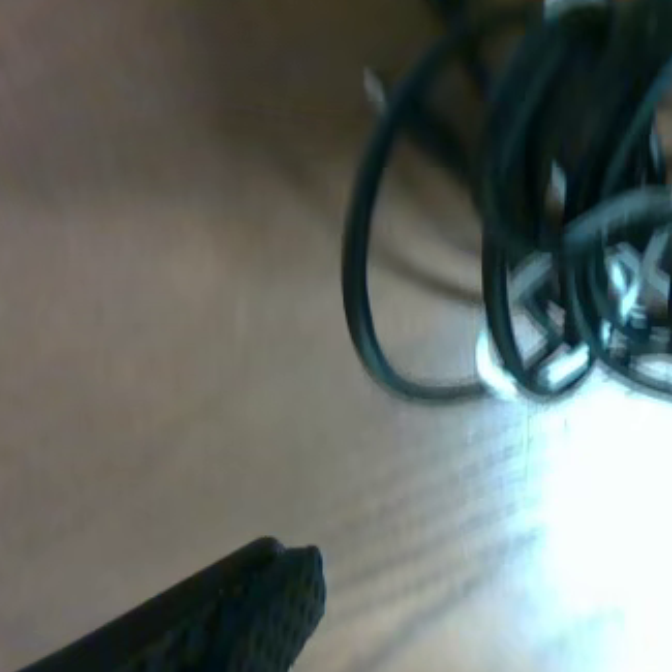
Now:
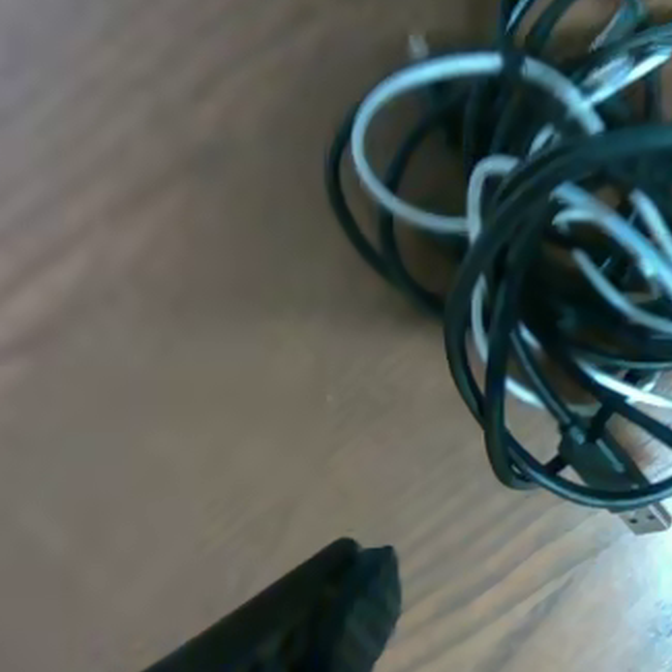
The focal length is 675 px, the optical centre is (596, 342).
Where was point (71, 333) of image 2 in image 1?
out of view
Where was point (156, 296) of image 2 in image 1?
out of view
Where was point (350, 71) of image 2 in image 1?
out of view
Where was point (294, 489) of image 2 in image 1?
[170, 424]
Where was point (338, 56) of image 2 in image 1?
out of view
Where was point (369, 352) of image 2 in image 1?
[298, 277]
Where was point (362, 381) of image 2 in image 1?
[284, 311]
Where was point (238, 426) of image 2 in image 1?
[98, 336]
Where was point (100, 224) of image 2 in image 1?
out of view
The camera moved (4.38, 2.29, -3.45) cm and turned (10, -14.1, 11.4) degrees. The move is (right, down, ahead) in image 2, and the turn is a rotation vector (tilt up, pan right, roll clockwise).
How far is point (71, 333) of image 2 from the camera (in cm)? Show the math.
In image 1: out of view, so can't triangulate
Depth ≈ 23.2 cm
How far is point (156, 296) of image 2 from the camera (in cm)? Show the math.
In image 1: out of view, so can't triangulate
Depth ≈ 22.9 cm
